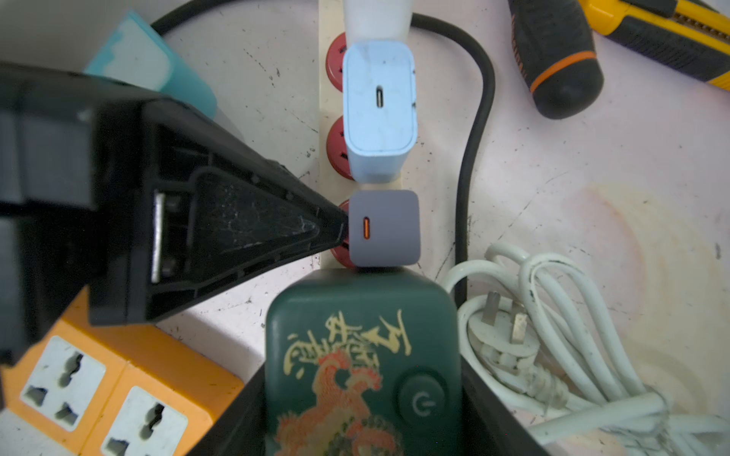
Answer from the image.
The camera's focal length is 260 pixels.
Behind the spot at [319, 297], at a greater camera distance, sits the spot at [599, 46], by 10.1 centimeters.
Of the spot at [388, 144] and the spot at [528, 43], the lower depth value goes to the spot at [388, 144].
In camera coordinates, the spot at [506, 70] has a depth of 17.4 centimeters.
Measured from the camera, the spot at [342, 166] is 13.8 centimeters away.
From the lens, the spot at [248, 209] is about 9.9 centimeters away.
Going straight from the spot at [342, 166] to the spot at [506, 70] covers 13.4 centimeters.
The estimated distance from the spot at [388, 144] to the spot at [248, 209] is 5.8 centimeters.
